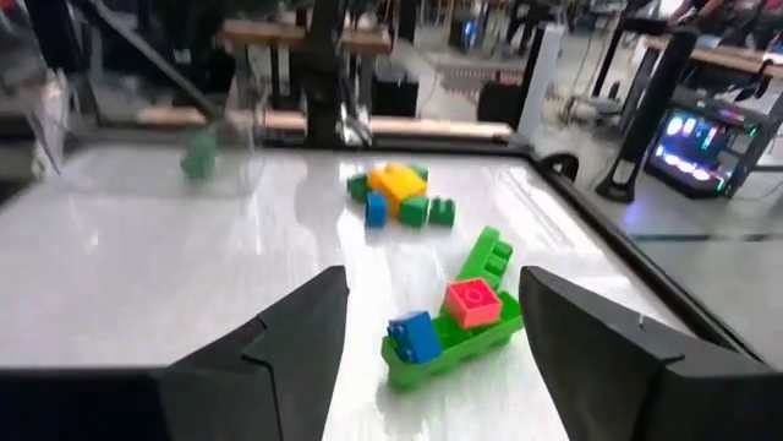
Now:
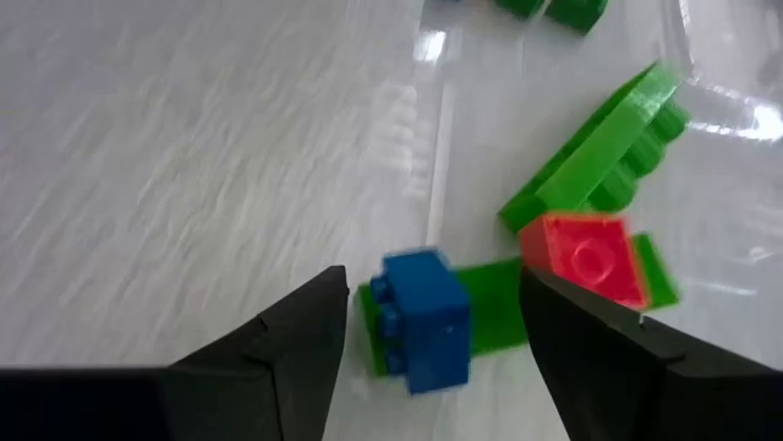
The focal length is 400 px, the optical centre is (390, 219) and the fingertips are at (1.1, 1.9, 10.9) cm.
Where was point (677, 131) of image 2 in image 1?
[509, 252]
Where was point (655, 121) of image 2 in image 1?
[495, 250]
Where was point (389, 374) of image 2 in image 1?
[405, 363]
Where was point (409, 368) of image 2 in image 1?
[418, 359]
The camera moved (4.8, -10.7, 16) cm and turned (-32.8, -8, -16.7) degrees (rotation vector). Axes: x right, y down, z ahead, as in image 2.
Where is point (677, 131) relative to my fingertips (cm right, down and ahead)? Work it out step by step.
In image 1: (509, 252)
Lens distortion: small
Without the rotation = (509, 252) rotated by (32.8, 8, 16.7) degrees = (609, 55)
Disparity in y = 55 - 131 = -76 px
Pixels from centre = 55 - 219 = -164 px
Depth = (focal length × move down - pixels from centre × move ahead) / disparity = (400 × (-10.7) - (-164) × 16) / (-76) = (-4280 - (-2624)) / (-76) = -1656 / (-76) = 21.8 cm
Right of the camera ≈ 15.9 cm
Down from the camera ≈ -4.8 cm
From the fingertips = (right, down, depth) - fingertips = (15.9, -4.8, 21.8) - (1.1, 1.9, 10.9) = (14.8, -6.7, 10.9) cm
Between the fingers? no
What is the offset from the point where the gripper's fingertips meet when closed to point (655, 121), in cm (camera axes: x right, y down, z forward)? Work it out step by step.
In image 1: (495, 250)
Lens distortion: small
Without the rotation = (495, 250) rotated by (32.8, 8, 16.7) degrees = (595, 48)
Disparity in y = 48 - 121 = -73 px
Pixels from centre = 48 - 219 = -171 px
Depth = (focal length × move down - pixels from centre × move ahead) / disparity = (400 × (-10.7) - (-171) × 16) / (-73) = (-4280 - (-2736)) / (-73) = -1544 / (-73) = 21.2 cm
Right of the camera ≈ 14.3 cm
Down from the camera ≈ -5.2 cm
From the fingertips = (right, down, depth) - fingertips = (14.3, -5.2, 21.2) - (1.1, 1.9, 10.9) = (13.2, -7.1, 10.3) cm
Between the fingers? no
